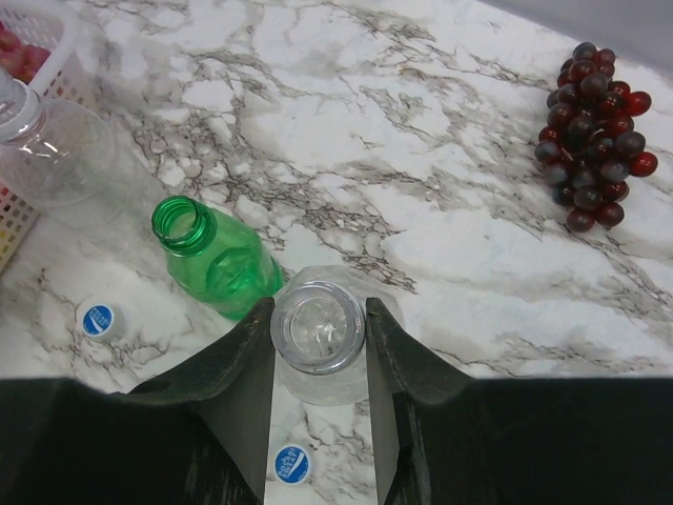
> What's the range from the camera to the point at (125, 174) in cm?
25.0 cm
> Which has more distance from the camera: the point at (334, 301) or the point at (332, 74)?
the point at (332, 74)
> what depth is the point at (485, 303) at
I need it in cm.
34.5 cm
> What's the distance to the point at (195, 57) from the camera position in cm?
44.9 cm
